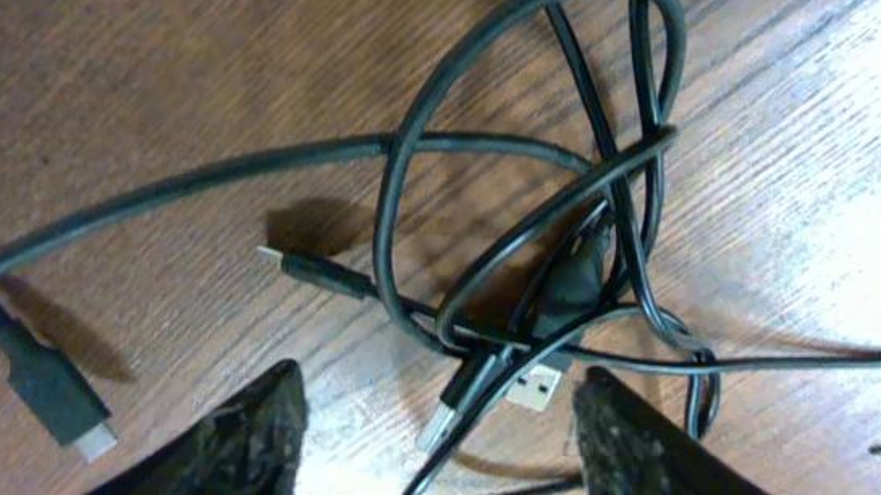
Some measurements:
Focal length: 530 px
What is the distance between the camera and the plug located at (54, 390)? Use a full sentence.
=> From where the picture was taken, the plug located at (54, 390) is about 0.132m away.
